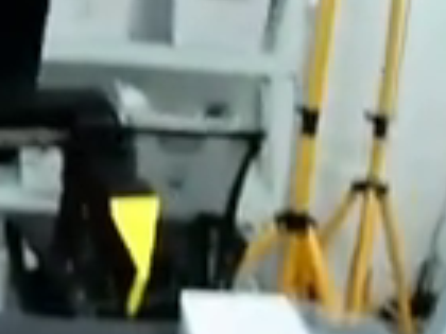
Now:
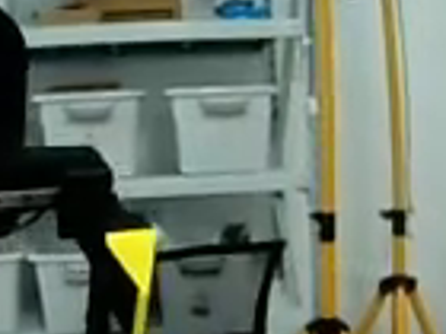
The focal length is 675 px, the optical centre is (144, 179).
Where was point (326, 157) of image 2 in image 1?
[319, 50]
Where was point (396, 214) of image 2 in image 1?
[379, 118]
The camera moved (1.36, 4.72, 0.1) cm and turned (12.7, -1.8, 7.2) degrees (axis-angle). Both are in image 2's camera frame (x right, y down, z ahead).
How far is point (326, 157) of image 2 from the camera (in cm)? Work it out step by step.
Match in image 1: (319, 50)
Lens distortion: too large to triangulate
Estimated depth ≈ 169.3 cm
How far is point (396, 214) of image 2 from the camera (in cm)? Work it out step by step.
Match in image 1: (379, 118)
Lens distortion: too large to triangulate
Estimated depth ≈ 188.4 cm
